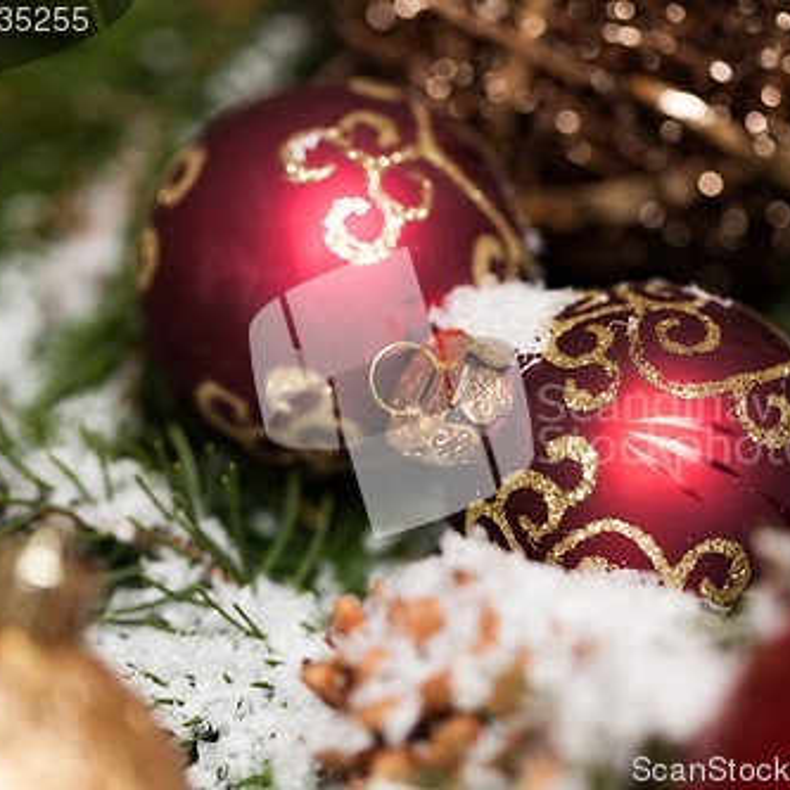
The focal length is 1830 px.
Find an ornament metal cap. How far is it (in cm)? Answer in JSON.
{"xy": [36, 584], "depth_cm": 22.1}
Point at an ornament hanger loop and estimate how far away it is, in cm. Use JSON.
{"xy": [380, 359], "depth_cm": 27.9}
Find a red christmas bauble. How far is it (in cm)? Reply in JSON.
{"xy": [309, 228], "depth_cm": 28.8}
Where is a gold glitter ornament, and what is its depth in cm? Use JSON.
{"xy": [667, 442], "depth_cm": 26.2}
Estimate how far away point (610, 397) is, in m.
0.266
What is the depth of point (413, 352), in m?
0.279
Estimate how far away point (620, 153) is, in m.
0.324
